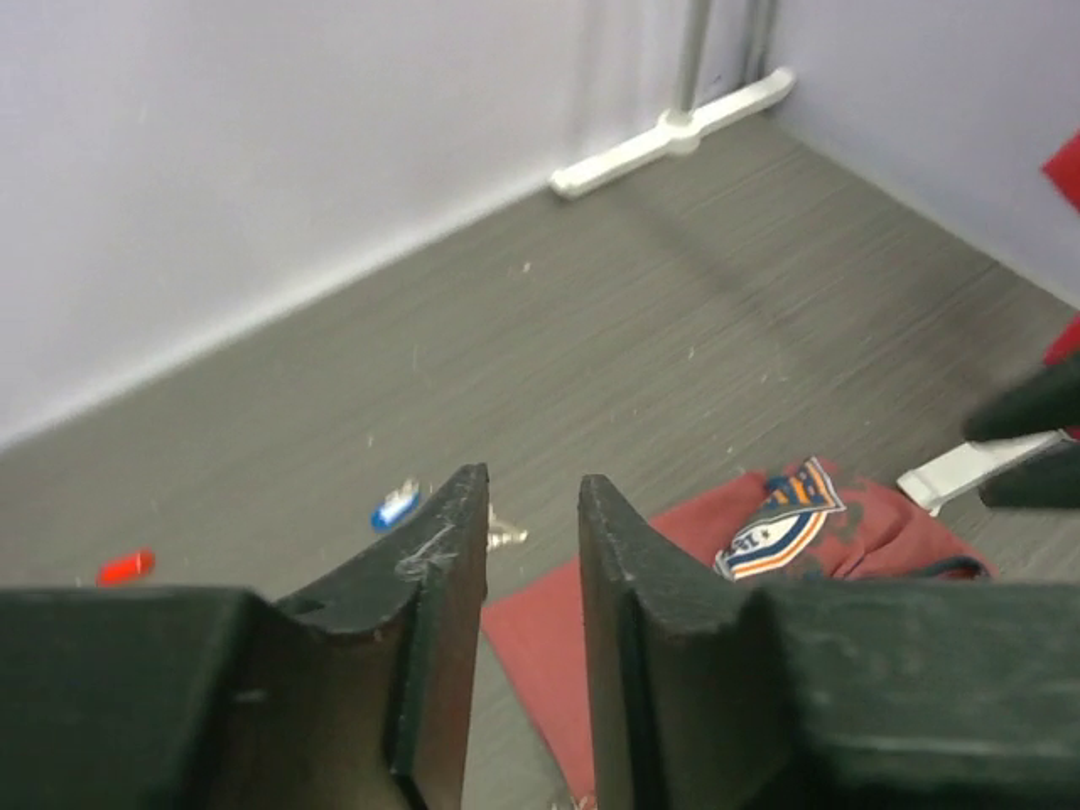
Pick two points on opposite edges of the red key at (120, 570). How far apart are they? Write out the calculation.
True size ≈ 4.8 cm
Edge pixels: (97, 579), (154, 559)
Apparent size = √((154 − 97)² + (579 − 559)²) = 60 px
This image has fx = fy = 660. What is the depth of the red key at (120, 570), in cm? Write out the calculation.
Distance = focal length × true size ÷ apparent size = 660 × 4.8 ÷ 60 = 52.8 cm
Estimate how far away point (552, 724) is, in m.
0.448
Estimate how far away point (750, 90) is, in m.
0.855
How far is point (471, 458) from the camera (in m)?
0.596
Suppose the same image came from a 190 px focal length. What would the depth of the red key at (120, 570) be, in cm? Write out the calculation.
Distance = focal length × true size ÷ apparent size = 190 × 4.8 ÷ 60 = 15.2 cm
